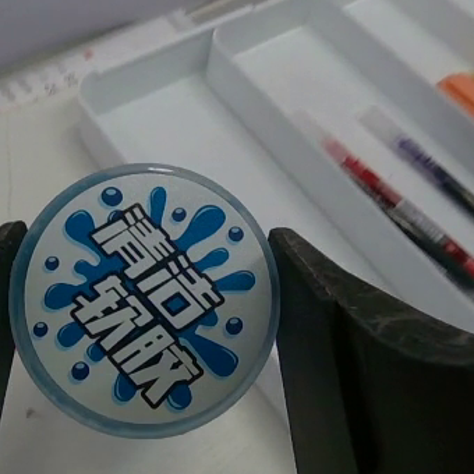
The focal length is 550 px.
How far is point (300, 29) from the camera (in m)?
0.403
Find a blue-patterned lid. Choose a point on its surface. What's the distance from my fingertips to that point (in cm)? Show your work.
Where the fingertips would meet: pixel (148, 239), depth ≈ 14.9 cm
Blue-patterned lid: pixel (145, 276), depth ≈ 12.9 cm
Ahead = object depth − fingertip depth = 12.9 − 14.9 = -2.0 cm
Right of the fingertips ≈ 0.0 cm
Down from the fingertips ≈ 0.6 cm
Straight-line distance = √(ahead² + right² + down²) = √((-2.0)² + 0.0² + 0.6²) = 2.1 cm
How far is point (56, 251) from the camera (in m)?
0.129
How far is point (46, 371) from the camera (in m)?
0.123
